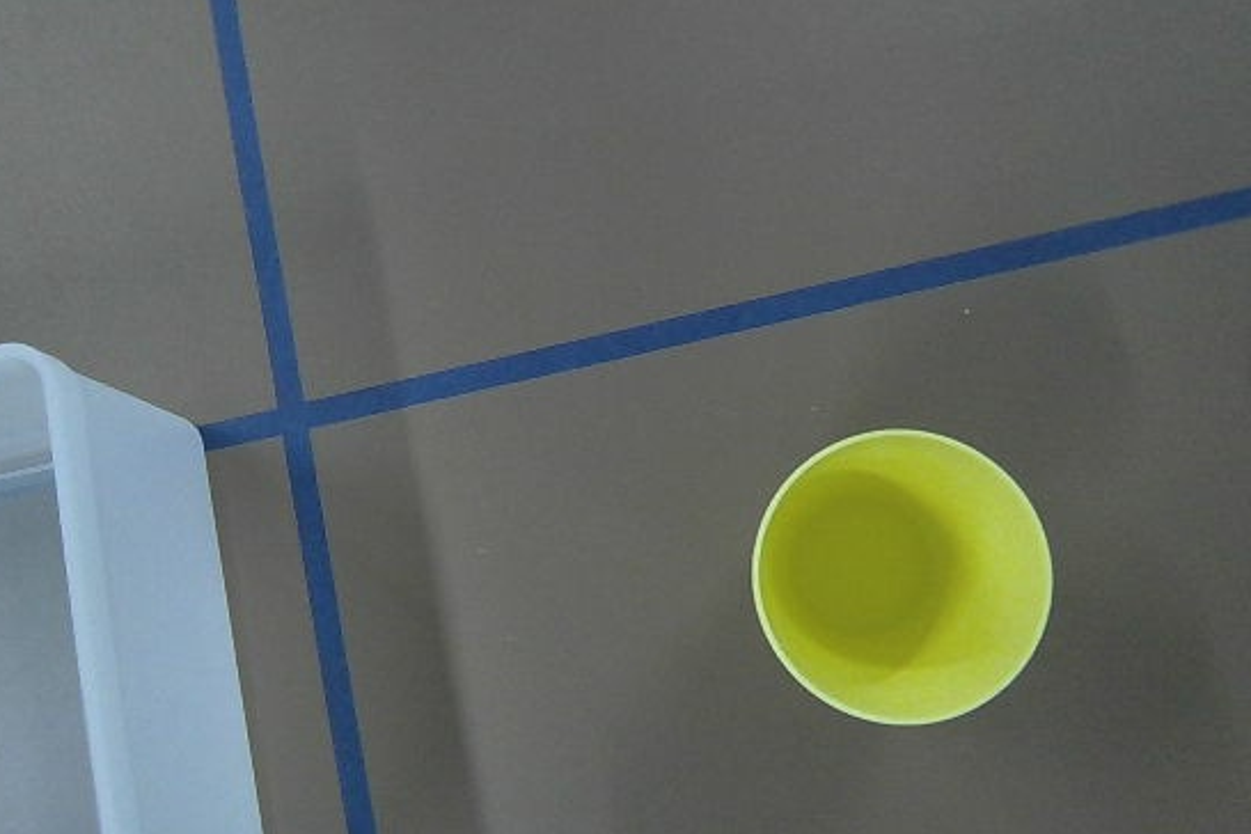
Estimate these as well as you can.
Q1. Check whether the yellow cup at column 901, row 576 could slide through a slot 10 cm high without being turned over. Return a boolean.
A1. true

